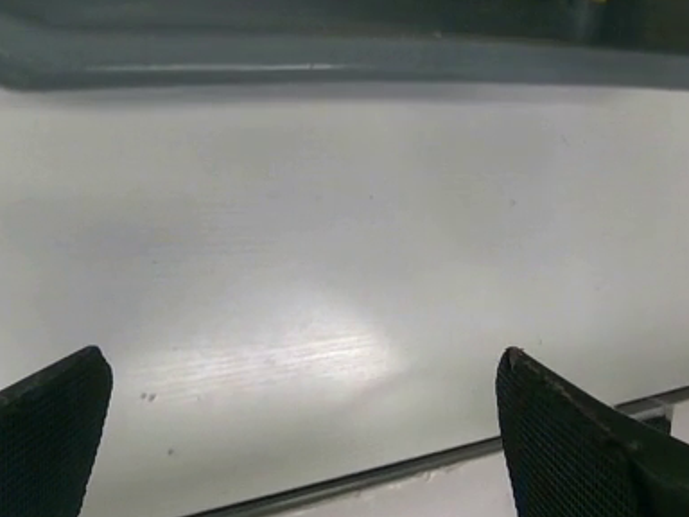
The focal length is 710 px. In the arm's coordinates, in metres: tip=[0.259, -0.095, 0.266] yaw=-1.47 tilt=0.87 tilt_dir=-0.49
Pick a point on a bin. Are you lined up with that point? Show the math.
Bin: at (291, 52)
Where the gripper would land, going straight down: (42, 225)
Error right in the image ≈ 0.062 m
Error up in the image ≈ 0.075 m
Image right, in the arm's axes = (cos(yaw), sin(yaw)) = (cos(-1.47), sin(-1.47)) = (0.101, -0.995)
Image up, in the arm's axes = (-sin(yaw), cos(yaw)) = (0.995, 0.101)
Move = error right × image right + error up × image up = 0.062 × (0.101, -0.995) + 0.075 × (0.995, 0.101) = (0.081, -0.054) m
Goal = tip + move = (0.259, -0.095) + (0.081, -0.054) = (0.340, -0.149) m
Distance to move = √(0.081² + (-0.054)²) = 0.097 m
Lined up (within 0.02 m)? 0.097 ≥ 0.02, so no
